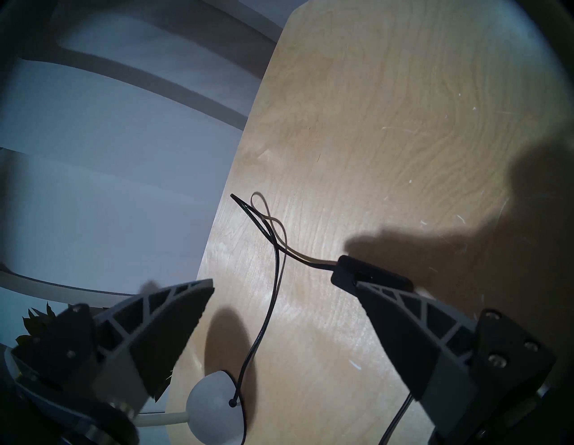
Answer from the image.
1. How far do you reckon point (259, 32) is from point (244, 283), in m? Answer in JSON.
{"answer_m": 2.0}
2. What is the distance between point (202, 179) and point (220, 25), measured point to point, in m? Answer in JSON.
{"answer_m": 1.2}
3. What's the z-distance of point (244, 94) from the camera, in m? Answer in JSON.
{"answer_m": 1.6}
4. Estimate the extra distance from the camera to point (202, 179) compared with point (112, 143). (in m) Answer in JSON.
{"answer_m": 0.3}
